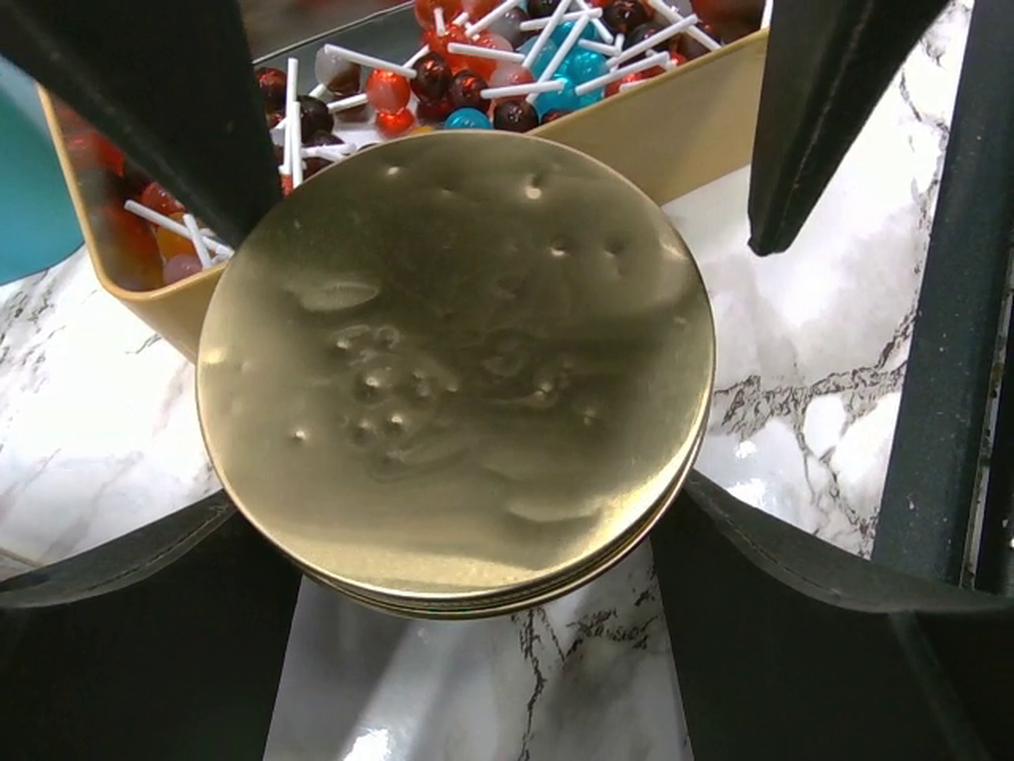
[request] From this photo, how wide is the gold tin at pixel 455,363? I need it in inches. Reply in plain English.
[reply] About 3.1 in.
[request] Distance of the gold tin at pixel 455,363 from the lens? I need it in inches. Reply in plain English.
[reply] Estimated at 3.7 in.
